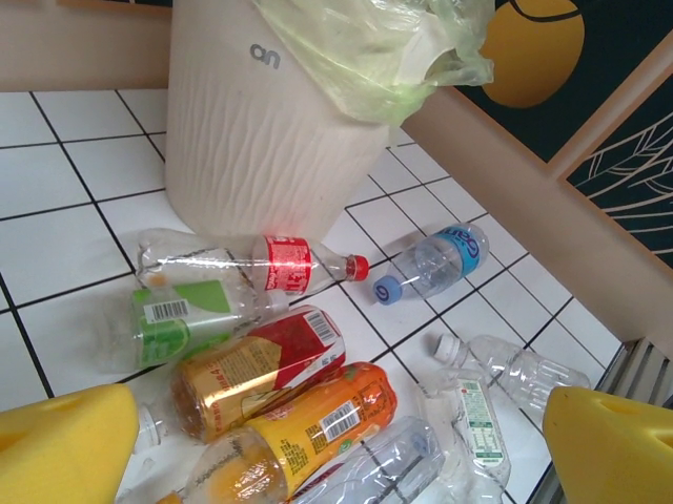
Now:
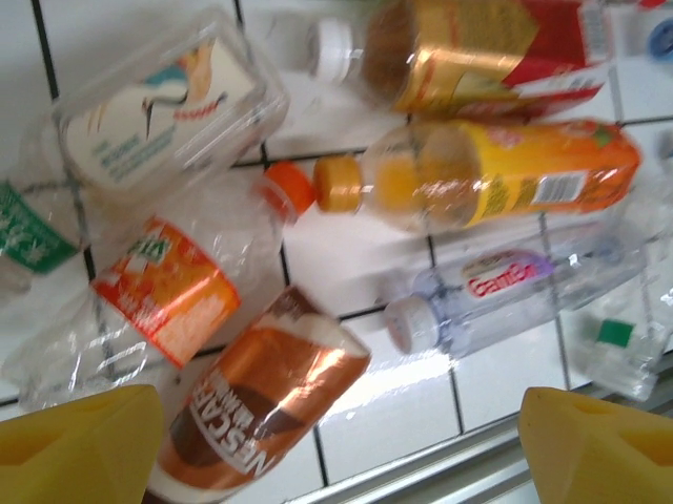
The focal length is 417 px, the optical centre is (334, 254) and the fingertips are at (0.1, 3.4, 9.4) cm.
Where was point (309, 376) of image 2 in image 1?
out of view
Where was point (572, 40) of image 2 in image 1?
[307, 340]
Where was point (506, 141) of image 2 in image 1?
[281, 414]
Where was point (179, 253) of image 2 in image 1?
out of view
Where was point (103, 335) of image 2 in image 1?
out of view
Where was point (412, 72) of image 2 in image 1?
[204, 417]
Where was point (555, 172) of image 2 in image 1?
[328, 413]
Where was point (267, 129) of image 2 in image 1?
out of view
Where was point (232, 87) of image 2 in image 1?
out of view
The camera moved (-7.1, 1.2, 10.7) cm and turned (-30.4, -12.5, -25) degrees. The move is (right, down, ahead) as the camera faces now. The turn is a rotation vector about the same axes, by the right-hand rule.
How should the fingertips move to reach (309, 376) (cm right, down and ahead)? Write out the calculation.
In image 1: out of view, so can't triangulate
Depth by eye ~ 18.3 cm
Right of the camera = (x - centre x) * depth / focal length = (309 - 334) * 18.3 / 417 = -1.1 cm
Down from the camera = (y - centre y) * depth / focal length = (376 - 254) * 18.3 / 417 = 5.4 cm
Offset = (right, down, depth) - fingertips = (-1.1, 5.4, 18.3) - (0.1, 3.4, 9.4) = (-1.2, 2.0, 8.9) cm
Between the fingers? no
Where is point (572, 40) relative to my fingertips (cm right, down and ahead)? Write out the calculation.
In image 1: (307, 340)
Lens distortion: small
With the camera's turn undone = (307, 340) rotated by (30.4, 12.5, 25) degrees = (413, 119)
Parallax in x = 413 - 572 = -159 px
Pixels from centre = 413 - 334 = 79 px
Depth = (focal length * move right - pixels from centre * move ahead) / parallax = (417 * (-7.1) - 79 * 10.7) / (-159) = (-2960.7 - 845.3) / (-159) = -3806 / (-159) = 23.9 cm
Right of the camera ~ 13.8 cm
Down from the camera ~ -12.4 cm
Offset = (right, down, depth) - fingertips = (13.8, -12.4, 23.9) - (0.1, 3.4, 9.4) = (13.7, -15.8, 14.5) cm
Between the fingers? no
